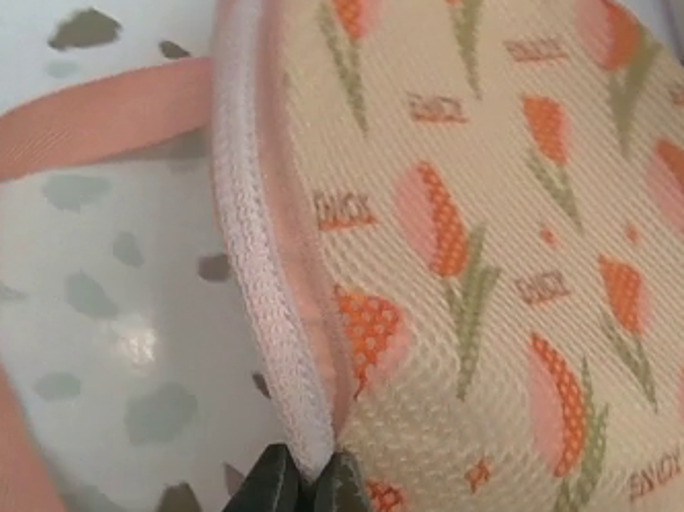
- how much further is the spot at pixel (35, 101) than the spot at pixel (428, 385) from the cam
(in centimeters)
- About 6.3 cm further away.
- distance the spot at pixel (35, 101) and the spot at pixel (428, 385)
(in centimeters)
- About 13.3 cm apart.
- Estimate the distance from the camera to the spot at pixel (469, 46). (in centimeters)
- I'd estimate 20.3 cm.
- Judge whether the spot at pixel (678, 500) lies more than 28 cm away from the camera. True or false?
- False.
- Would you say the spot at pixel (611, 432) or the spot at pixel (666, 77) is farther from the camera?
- Looks like the spot at pixel (666, 77).
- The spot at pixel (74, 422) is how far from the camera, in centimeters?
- The camera is 20.3 cm from the spot at pixel (74, 422).
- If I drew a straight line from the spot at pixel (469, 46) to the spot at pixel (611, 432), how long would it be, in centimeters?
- 9.9 cm or so.
